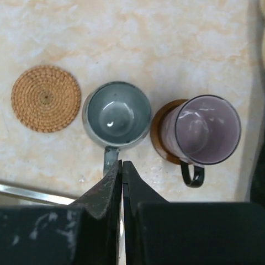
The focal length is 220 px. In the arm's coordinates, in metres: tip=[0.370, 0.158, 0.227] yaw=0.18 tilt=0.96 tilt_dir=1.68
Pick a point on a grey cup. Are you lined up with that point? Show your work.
Grey cup: at (117, 115)
Spot straight below the gripper: (112, 157)
Offset right in the picture ≈ 0.007 m
Offset up in the picture ≈ 0.067 m
Picture right, in the arm's axes = (cos(yaw), sin(yaw)) = (cos(0.18), sin(0.18)) = (0.984, 0.179)
Picture up, in the arm's axes = (-sin(yaw), cos(yaw)) = (-0.179, 0.984)
Move = offset right × picture right + offset up × picture up = 0.007 × (0.984, 0.179) + 0.067 × (-0.179, 0.984) = (-0.005, 0.067) m
New position = tip + move = (0.370, 0.158) + (-0.005, 0.067) = (0.365, 0.225) m
Distance to move = √((-0.005)² + 0.067²) = 0.067 m
Lined up (within 0.02 m)? 0.067 ≥ 0.02, so no
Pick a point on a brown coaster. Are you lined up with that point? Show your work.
Brown coaster: at (157, 132)
Spot straight below the gripper: (112, 157)
Offset right in the picture ≈ 0.071 m
Offset up in the picture ≈ 0.041 m
Picture right, in the arm's axes = (cos(yaw), sin(yaw)) = (cos(0.18), sin(0.18)) = (0.984, 0.179)
Picture up, in the arm's axes = (-sin(yaw), cos(yaw)) = (-0.179, 0.984)
Move = offset right × picture right + offset up × picture up = 0.071 × (0.984, 0.179) + 0.041 × (-0.179, 0.984) = (0.063, 0.053) m
New position = tip + move = (0.370, 0.158) + (0.063, 0.053) = (0.433, 0.211) m
Distance to move = √(0.063² + 0.053²) = 0.082 m
Lined up (within 0.02 m)? 0.082 ≥ 0.02, so no
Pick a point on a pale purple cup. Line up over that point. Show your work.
Pale purple cup: at (207, 130)
Spot straight below the gripper: (112, 157)
Offset right in the picture ≈ 0.152 m
Offset up in the picture ≈ 0.044 m
Picture right, in the arm's axes = (cos(yaw), sin(yaw)) = (cos(0.18), sin(0.18)) = (0.984, 0.179)
Picture up, in the arm's axes = (-sin(yaw), cos(yaw)) = (-0.179, 0.984)
Move = offset right × picture right + offset up × picture up = 0.152 × (0.984, 0.179) + 0.044 × (-0.179, 0.984) = (0.142, 0.071) m
New position = tip + move = (0.370, 0.158) + (0.142, 0.071) = (0.512, 0.229) m
Distance to move = √(0.142² + 0.071²) = 0.159 m
Lined up before moving (within 0.02 m)? 0.159 ≥ 0.02, so no
